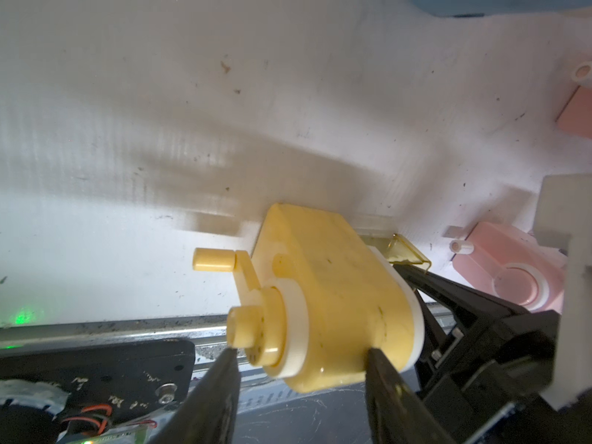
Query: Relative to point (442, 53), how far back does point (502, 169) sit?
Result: about 0.071 metres
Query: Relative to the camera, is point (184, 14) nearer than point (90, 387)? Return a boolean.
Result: true
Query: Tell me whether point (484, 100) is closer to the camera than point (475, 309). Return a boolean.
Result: false
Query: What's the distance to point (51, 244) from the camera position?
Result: about 0.115 metres
